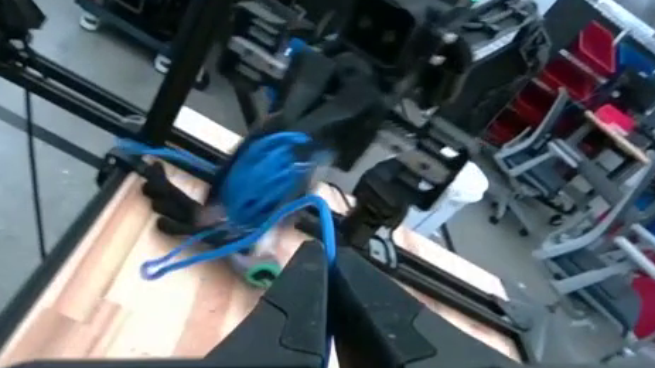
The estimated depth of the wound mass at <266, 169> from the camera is 0.19m.
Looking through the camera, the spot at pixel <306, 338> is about 0.06m away.
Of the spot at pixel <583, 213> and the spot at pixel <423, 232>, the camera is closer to the spot at pixel <423, 232>.
